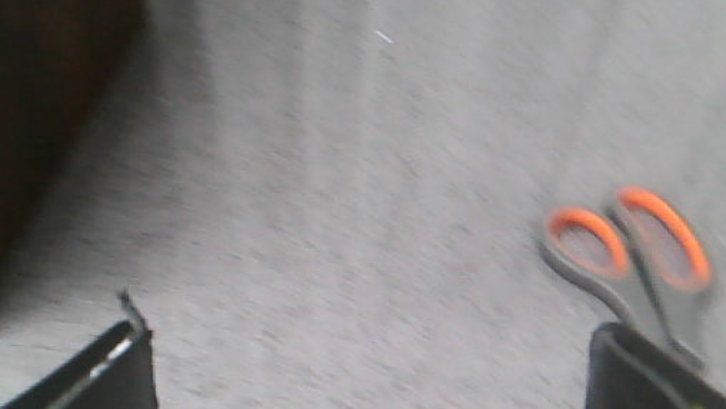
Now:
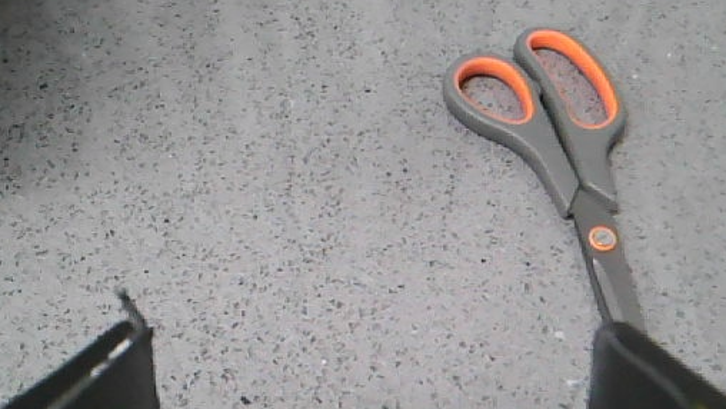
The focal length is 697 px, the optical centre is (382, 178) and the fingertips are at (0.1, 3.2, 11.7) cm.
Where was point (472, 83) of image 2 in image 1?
[565, 233]
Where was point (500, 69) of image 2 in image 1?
[593, 221]
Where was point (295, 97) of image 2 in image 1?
[398, 231]
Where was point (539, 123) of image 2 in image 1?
[629, 277]
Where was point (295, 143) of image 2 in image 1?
[395, 273]
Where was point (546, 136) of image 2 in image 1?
[636, 290]
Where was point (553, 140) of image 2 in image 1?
[643, 295]
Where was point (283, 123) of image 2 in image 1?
[386, 254]
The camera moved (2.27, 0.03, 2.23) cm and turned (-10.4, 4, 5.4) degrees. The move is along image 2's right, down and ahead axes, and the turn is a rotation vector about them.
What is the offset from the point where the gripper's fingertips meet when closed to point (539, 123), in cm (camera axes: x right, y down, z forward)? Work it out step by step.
Same point in image 1: (629, 277)
Lens distortion: small
With the camera's turn undone = (629, 277) rotated by (10.4, -4, -5.4) degrees = (576, 128)
Disparity in x = 576 - 539 = 37 px
Pixels from centre = 576 - 382 = 194 px
Depth = (focal length * move right - pixels from centre * move ahead) / disparity = (697 * 2.27 - 194 * 2.23) / 37 = (1582.19 - 432.62) / 37 = 1149.57 / 37 = 31.1 cm
Right of the camera = (x - centre x) * depth / focal length = (539 - 382) * 31.1 / 697 = 7.0 cm
Down from the camera = (y - centre y) * depth / focal length = (123 - 178) * 31.1 / 697 = -2.5 cm
From the fingertips = (right, down, depth) - fingertips = (7.0, -2.5, 31.1) - (0.1, 3.2, 11.7) = (6.9, -5.7, 19.4) cm
If I closed now, would that point be between the fingertips? no
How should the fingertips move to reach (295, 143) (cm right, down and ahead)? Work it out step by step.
Same point in image 1: (395, 273)
Lens distortion: small
With the camera's turn undone = (395, 273) rotated by (10.4, -4, -5.4) degrees = (349, 147)
Disparity in x = 349 - 295 = 54 px
Pixels from centre = 349 - 382 = -33 px
Depth = (focal length * move right - pixels from centre * move ahead) / disparity = (697 * 2.27 - (-33) * 2.23) / 54 = (1582.19 - (-73.59)) / 54 = 1655.78 / 54 = 30.7 cm
Right of the camera = (x - centre x) * depth / focal length = (295 - 382) * 30.7 / 697 = -3.8 cm
Down from the camera = (y - centre y) * depth / focal length = (143 - 178) * 30.7 / 697 = -1.5 cm
From the fingertips = (right, down, depth) - fingertips = (-3.8, -1.5, 30.7) - (0.1, 3.2, 11.7) = (-3.9, -4.7, 19.0) cm
If I closed now, would that point be between the fingertips? no
